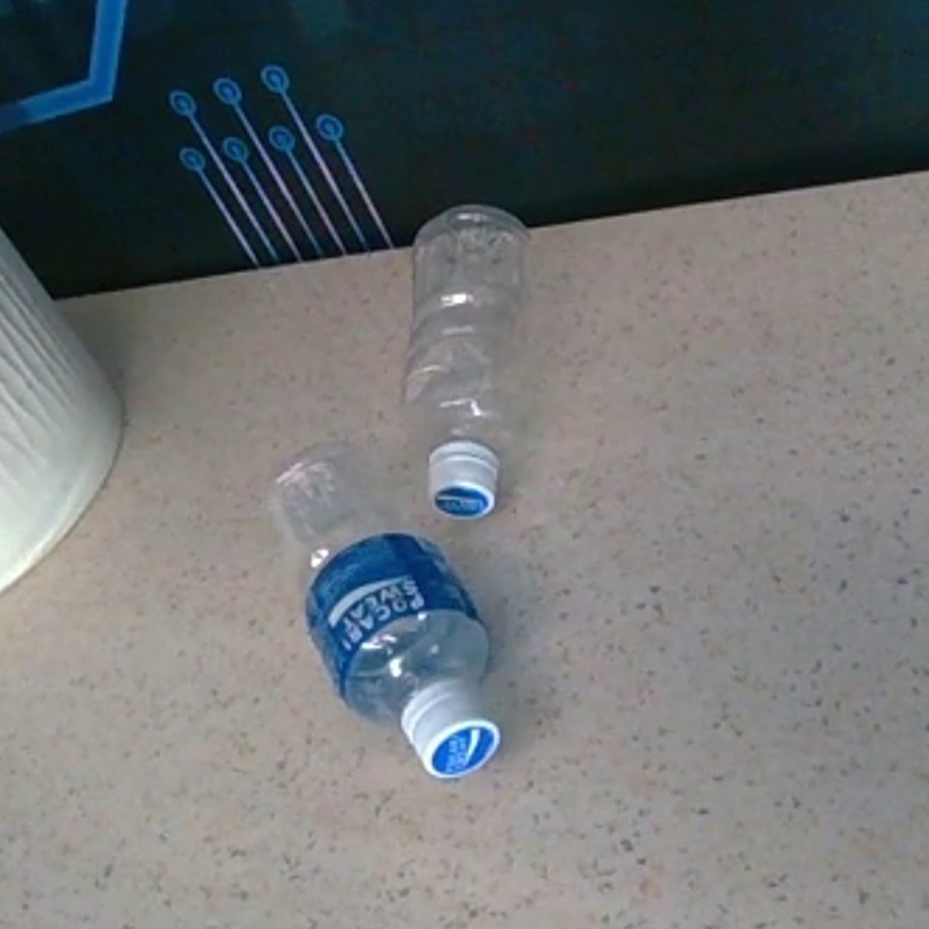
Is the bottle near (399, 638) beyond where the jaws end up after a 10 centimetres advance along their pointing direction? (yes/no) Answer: yes
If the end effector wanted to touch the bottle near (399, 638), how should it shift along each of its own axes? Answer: left 1.0 centimetres / down 17.9 centimetres / forward 25.9 centimetres
